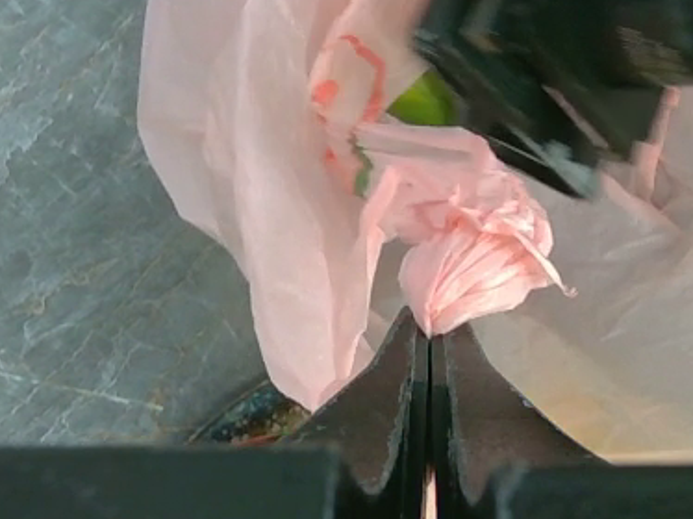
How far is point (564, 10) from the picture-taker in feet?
0.69

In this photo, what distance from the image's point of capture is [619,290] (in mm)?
421

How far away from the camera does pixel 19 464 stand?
1.42 inches

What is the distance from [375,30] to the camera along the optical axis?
0.800 ft

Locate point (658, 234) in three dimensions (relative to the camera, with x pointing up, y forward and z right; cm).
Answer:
(1.5, 41.8, 18.8)

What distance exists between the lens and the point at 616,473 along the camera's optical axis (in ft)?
0.11

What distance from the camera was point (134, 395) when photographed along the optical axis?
36.9 centimetres

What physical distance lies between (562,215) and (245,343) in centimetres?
19.8

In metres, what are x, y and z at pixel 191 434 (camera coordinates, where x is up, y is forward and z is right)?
(-0.086, 0.372, -0.075)

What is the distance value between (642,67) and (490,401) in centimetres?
15.3

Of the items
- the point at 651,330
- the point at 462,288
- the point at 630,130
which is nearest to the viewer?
the point at 462,288

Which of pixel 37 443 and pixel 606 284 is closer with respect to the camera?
pixel 37 443

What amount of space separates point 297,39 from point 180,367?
190 millimetres

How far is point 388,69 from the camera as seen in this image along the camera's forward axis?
0.25 metres

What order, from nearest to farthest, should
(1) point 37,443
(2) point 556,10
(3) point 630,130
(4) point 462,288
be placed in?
(4) point 462,288 < (2) point 556,10 < (3) point 630,130 < (1) point 37,443

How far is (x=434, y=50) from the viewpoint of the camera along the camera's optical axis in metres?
0.22

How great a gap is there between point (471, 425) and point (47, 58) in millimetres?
355

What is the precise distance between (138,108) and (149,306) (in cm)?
10.1

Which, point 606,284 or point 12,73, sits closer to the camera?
point 12,73

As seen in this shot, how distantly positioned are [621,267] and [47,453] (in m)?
0.42

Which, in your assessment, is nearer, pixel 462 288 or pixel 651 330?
pixel 462 288

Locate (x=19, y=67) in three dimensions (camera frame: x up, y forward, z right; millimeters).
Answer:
(95, 375, -160)

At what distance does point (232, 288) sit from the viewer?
1.258ft
